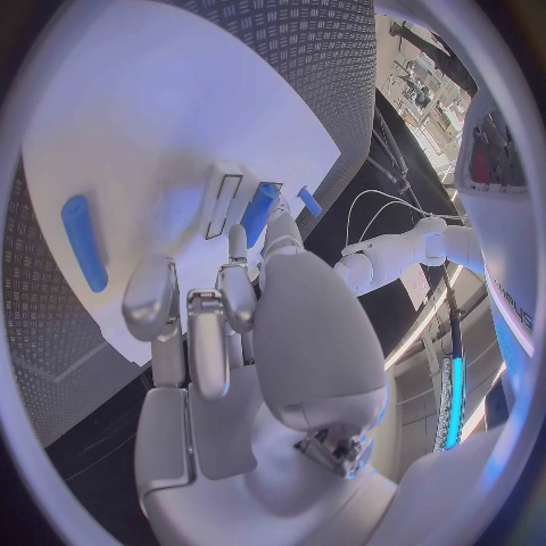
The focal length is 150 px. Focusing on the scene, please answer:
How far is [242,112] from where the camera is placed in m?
0.078

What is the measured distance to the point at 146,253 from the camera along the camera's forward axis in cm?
9.6

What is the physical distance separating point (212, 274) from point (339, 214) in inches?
30.03

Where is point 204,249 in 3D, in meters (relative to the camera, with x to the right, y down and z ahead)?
(-0.069, -0.019, 0.157)

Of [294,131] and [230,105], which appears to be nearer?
[230,105]

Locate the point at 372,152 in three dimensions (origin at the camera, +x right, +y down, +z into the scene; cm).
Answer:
(48.8, -44.6, 53.7)

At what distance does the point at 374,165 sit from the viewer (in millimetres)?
529

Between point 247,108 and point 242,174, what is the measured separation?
1.57 inches

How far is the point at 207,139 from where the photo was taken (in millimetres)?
76

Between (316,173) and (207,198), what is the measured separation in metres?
0.210

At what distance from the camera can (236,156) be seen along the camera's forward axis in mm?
102

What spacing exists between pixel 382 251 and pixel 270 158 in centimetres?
36.0

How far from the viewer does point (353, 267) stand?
0.333 meters

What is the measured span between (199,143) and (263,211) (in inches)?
2.85

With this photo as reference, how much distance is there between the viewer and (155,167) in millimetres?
63

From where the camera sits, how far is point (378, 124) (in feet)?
1.437

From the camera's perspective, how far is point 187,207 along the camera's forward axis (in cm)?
10.1

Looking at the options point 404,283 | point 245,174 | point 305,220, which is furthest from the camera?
point 404,283

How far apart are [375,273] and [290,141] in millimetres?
336

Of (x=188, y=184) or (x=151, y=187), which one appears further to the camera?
(x=188, y=184)

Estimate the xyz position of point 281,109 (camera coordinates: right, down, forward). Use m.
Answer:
(0.011, -0.103, 0.096)

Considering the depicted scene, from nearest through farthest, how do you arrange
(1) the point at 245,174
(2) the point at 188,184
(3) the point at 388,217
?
(2) the point at 188,184
(1) the point at 245,174
(3) the point at 388,217

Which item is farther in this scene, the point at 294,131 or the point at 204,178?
the point at 294,131
